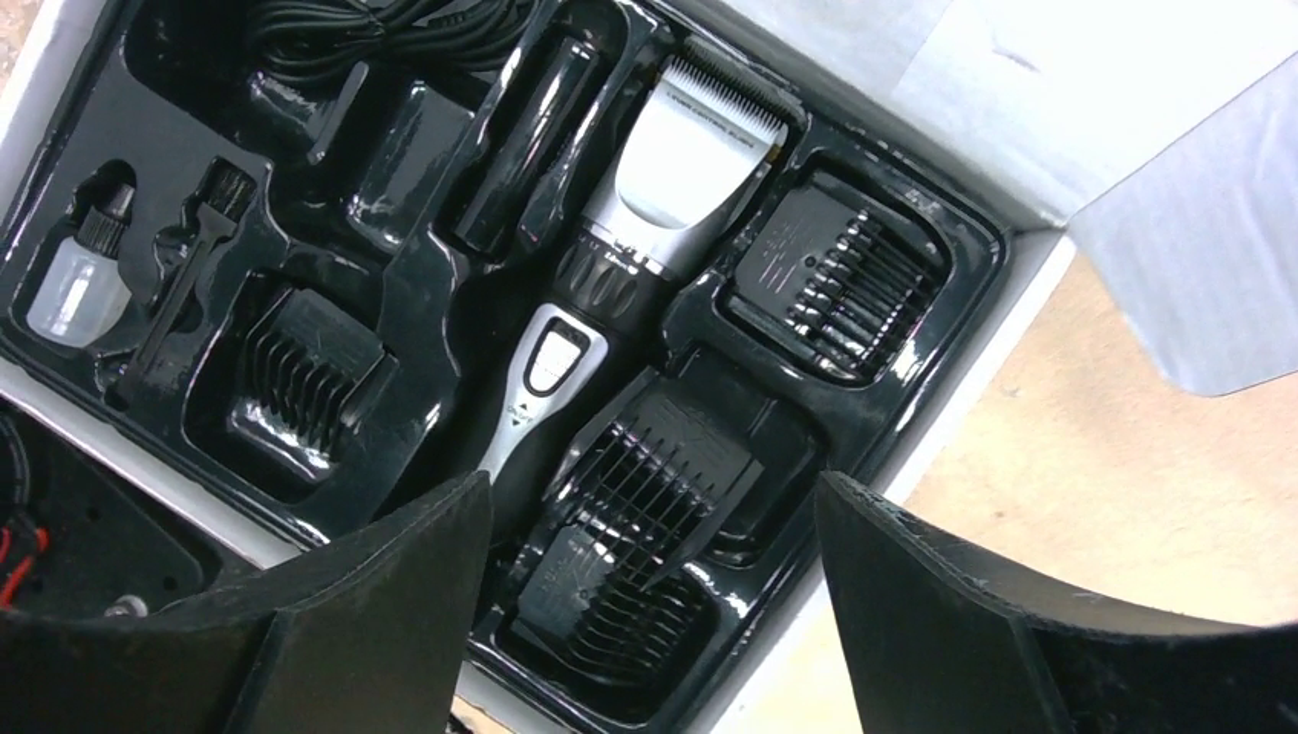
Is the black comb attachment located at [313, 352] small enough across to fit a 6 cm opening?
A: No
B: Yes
B
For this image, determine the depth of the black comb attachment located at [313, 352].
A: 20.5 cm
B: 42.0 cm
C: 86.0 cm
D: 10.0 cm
A
